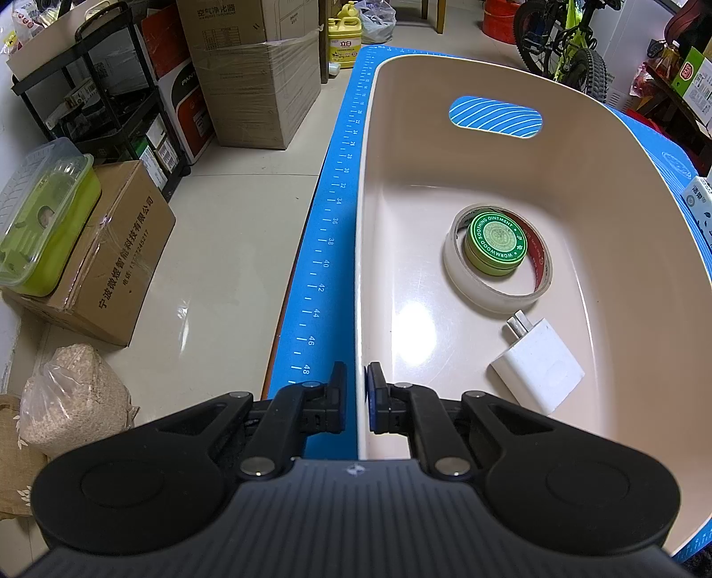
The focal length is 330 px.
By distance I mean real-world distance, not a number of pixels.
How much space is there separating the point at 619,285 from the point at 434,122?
195 mm

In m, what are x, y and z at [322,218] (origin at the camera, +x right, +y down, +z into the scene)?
(-0.028, -0.057, 0.254)

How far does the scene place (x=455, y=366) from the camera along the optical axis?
21.2 cm

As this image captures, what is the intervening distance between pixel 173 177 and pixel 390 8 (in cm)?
135.4

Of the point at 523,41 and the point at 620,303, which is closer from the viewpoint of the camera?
the point at 620,303

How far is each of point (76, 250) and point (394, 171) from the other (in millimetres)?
679

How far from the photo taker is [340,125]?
1.035 feet

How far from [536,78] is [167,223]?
88.9 cm

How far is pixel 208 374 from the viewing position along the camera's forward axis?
65.0cm

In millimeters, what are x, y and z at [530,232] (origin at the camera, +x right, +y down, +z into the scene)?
(141, -49, 242)

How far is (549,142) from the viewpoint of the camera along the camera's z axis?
23.0cm

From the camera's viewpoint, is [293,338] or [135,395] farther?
[135,395]

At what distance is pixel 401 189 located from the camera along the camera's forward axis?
27.6cm

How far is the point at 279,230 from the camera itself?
2.670ft

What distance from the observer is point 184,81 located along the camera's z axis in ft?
2.36

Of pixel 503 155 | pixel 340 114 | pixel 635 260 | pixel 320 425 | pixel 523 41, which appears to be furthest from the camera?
pixel 523 41

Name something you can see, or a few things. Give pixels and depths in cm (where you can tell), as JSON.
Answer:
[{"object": "beige plastic bin", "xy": [363, 266]}, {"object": "white square charger", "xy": [540, 371], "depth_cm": 18.3}, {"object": "round green tin", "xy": [496, 242], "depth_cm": 23.5}]

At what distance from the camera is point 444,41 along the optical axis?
4.624ft
